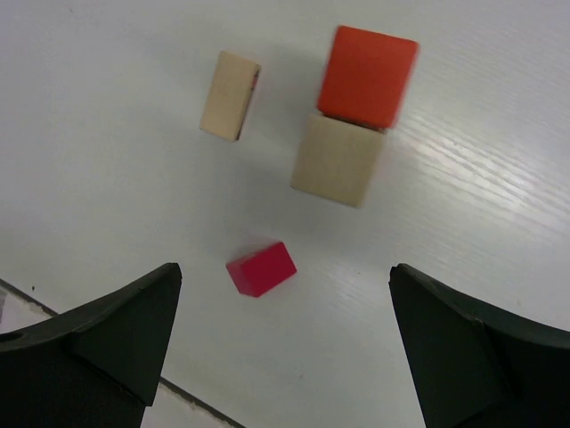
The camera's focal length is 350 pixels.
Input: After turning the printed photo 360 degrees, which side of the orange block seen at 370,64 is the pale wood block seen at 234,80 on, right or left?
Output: Left
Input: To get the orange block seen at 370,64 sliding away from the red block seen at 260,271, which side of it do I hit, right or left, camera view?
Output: Left
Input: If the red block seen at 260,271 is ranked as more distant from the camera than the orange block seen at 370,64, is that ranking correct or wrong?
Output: Correct
